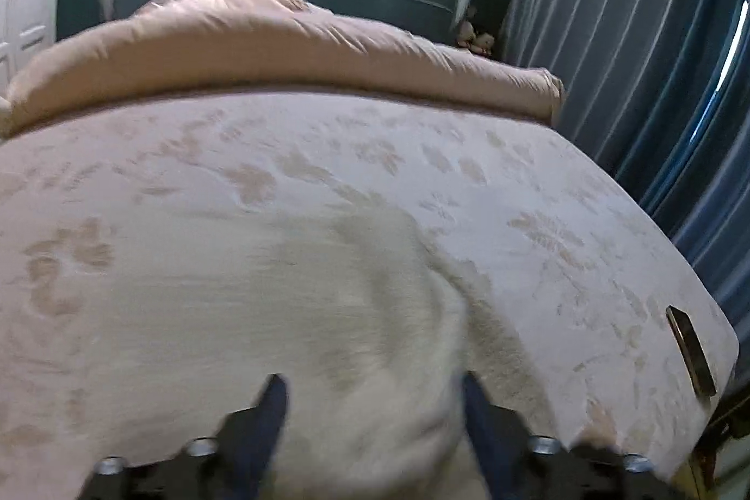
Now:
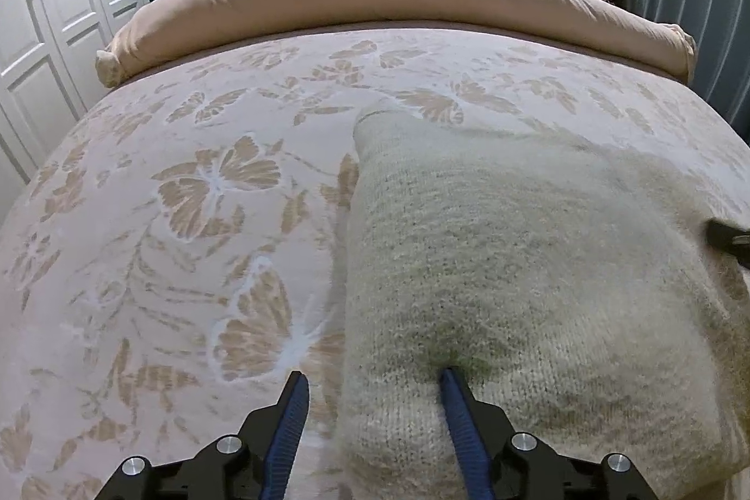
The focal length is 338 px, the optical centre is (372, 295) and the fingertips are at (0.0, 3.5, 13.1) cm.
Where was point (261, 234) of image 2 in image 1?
[95, 315]
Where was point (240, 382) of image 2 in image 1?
[80, 439]
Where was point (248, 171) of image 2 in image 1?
[92, 253]
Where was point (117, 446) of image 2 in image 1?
[5, 491]
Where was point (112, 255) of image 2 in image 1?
out of view
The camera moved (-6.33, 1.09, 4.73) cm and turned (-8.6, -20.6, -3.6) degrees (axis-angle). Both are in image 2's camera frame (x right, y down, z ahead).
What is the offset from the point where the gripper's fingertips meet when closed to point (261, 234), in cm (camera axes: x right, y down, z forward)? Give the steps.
In image 1: (95, 315)
Lens distortion: too large to triangulate
Depth: about 22.9 cm
Right of the camera: about -8.0 cm
Down from the camera: about -4.4 cm
From the fingertips = (right, down, depth) - fingertips = (-8.0, -4.4, 22.9) - (0.0, 3.5, 13.1) = (-8.0, -7.9, 9.8) cm
Between the fingers? no
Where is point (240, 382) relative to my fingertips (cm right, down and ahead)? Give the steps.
In image 1: (80, 439)
Lens distortion: too large to triangulate
Depth: about 17.2 cm
Right of the camera: about -7.3 cm
Down from the camera: about 4.8 cm
From the fingertips = (right, down, depth) - fingertips = (-7.3, 4.8, 17.2) - (0.0, 3.5, 13.1) = (-7.3, 1.3, 4.1) cm
Between the fingers? no
